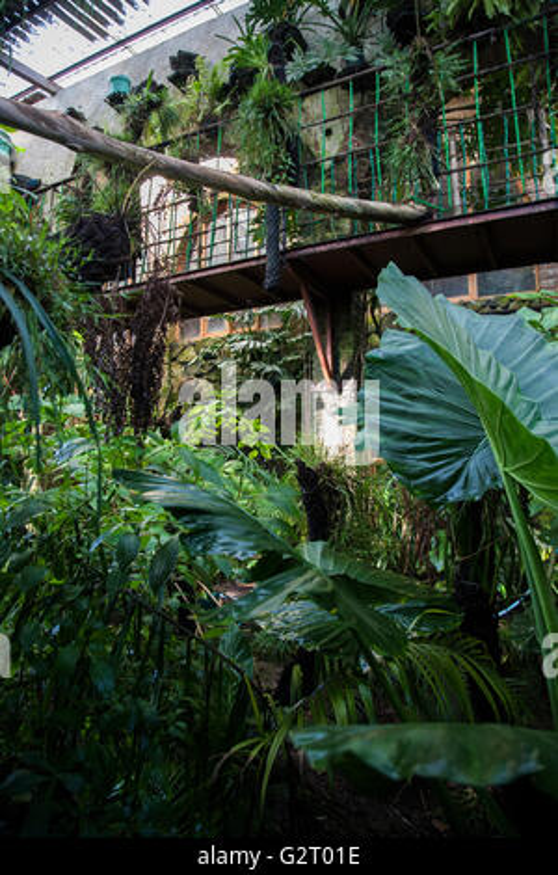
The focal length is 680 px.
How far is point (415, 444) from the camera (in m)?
1.856
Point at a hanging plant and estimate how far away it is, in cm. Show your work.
Location: (415, 108)
Endpoints: (408, 196), (421, 36)
Apparent size = √((421 - 408)² + (196 - 36)²) = 161 px
Physical size ≈ 89.1 cm
Distance from the camera = focal length × physical size / apparent size = 680 × 89.1 / 161 = 376.3 cm
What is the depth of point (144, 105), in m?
6.164
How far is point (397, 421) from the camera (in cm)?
184.9
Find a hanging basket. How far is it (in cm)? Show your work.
Location: (103, 246)
Endpoints: (92, 213), (112, 280)
Apparent size = √((112 - 92)² + (280 - 213)²) = 70 px
Physical size ≈ 46.9 cm
Distance from the camera = focal length × physical size / apparent size = 680 × 46.9 / 70 = 455.6 cm
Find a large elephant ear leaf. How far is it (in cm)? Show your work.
Location: (432, 419)
Endpoints: (382, 337), (469, 499)
Apparent size = √((469 - 382)² + (499 - 337)²) = 184 px
Physical size ≈ 50.0 cm
Distance from the camera = focal length × physical size / apparent size = 680 × 50.0 / 184 = 184.8 cm
